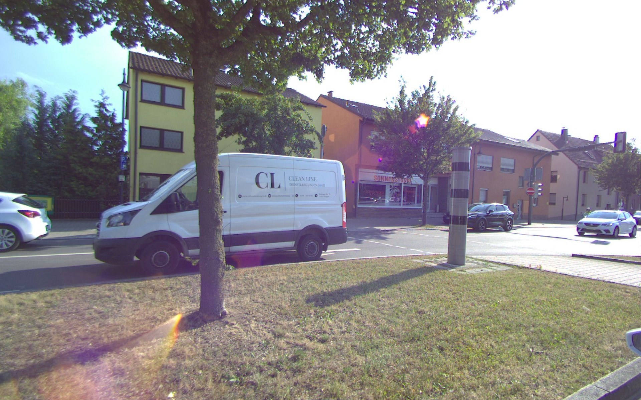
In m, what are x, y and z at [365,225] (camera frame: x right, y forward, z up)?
(2.33, 18.15, -1.20)

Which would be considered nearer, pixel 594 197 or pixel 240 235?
pixel 240 235

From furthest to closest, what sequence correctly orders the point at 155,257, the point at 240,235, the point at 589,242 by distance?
the point at 589,242 > the point at 240,235 > the point at 155,257

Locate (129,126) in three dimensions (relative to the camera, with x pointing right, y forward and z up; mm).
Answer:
(-9364, 15926, 3539)

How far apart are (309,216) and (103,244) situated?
6.01m

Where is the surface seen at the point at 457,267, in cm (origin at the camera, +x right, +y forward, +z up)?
(290, 708, -135)

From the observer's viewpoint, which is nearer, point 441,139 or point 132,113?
point 132,113

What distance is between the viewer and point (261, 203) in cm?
710

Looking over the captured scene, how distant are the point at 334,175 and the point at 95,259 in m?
5.63

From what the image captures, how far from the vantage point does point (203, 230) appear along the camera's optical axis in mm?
3393

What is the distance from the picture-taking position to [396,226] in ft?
59.7

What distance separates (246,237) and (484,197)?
96.6 ft

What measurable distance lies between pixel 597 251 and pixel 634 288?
5.65 m

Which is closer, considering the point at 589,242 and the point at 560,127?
the point at 589,242

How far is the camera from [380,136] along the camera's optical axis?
20334 mm

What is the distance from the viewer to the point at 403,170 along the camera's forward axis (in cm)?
2085

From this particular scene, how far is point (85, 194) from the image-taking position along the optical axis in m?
15.4

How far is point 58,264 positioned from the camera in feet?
21.2

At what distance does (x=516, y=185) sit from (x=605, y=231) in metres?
14.8

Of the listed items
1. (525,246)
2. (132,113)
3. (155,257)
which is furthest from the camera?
(132,113)

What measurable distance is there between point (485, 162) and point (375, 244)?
24.7 meters

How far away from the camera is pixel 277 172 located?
24.1ft

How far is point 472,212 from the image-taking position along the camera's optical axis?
62.0 ft
